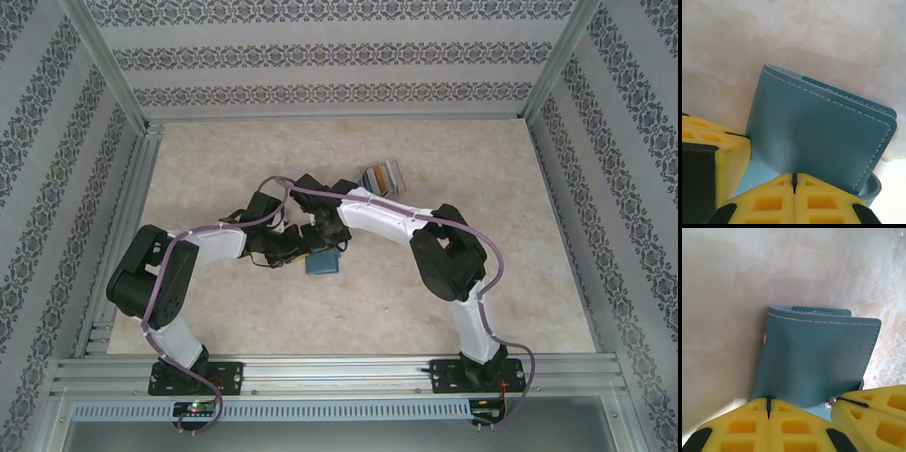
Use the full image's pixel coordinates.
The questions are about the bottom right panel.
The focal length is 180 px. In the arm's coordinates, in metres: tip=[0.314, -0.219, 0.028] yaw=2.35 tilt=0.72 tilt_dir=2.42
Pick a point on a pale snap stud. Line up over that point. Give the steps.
Pale snap stud: at (830, 403)
Going straight down, the gripper lands at: (752, 394)
Error right in the image ≈ 0.038 m
Error up in the image ≈ -0.010 m
Image right, in the arm's axes = (cos(yaw), sin(yaw)) = (cos(2.35), sin(2.35)) = (-0.703, 0.711)
Image up, in the arm's axes = (-sin(yaw), cos(yaw)) = (-0.711, -0.703)
Move = error right × image right + error up × image up = 0.038 × (-0.703, 0.711) + (-0.010) × (-0.711, -0.703) = (-0.020, 0.034) m
Goal = tip + move = (0.314, -0.219) + (-0.020, 0.034) = (0.294, -0.185) m
Length of the move = √((-0.020)² + 0.034²) = 0.039 m
Lined up already (within 0.02 m)? 0.039 ≥ 0.02, so no
